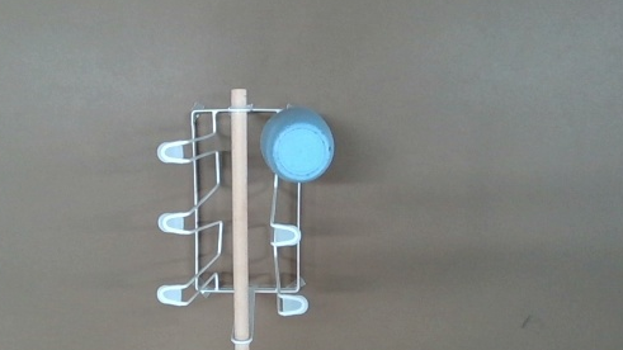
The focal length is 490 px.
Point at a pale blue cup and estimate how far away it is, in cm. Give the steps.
Position in the image: (297, 137)
Edge pixels: (272, 169), (323, 119)
Size in pixels = sqrt((323 - 272)^2 + (169 - 119)^2) = 71 px
Physical size ≈ 6.5 cm
Distance = focal length * physical size / size in pixels = 490 * 6.5 / 71 = 44.9 cm
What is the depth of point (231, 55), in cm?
58.6
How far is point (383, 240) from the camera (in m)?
0.619
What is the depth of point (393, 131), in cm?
59.5
